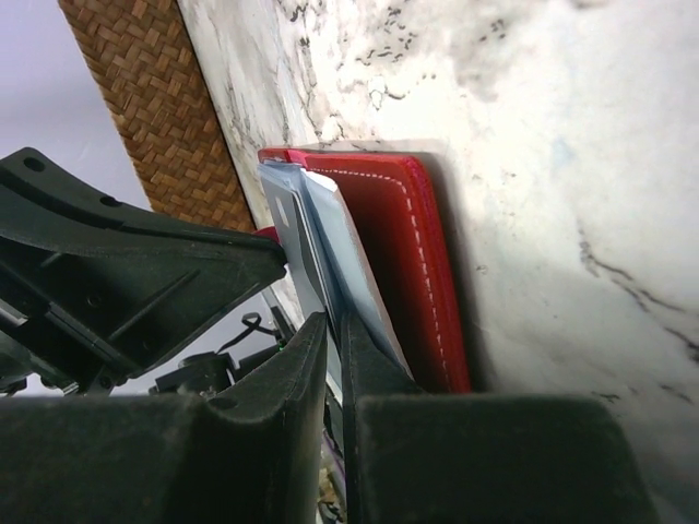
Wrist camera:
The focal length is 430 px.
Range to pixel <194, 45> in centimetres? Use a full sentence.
By my estimate, pixel <194, 45> is 32.5cm from the camera.
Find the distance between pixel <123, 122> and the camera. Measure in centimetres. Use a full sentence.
From where the picture was taken, pixel <123, 122> is about 33.7cm away.
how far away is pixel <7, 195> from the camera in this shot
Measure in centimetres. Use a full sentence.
The camera's distance to pixel <7, 195> comes out to 16.2cm.
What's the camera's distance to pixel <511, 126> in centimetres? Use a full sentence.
By my estimate, pixel <511, 126> is 5.1cm from the camera.
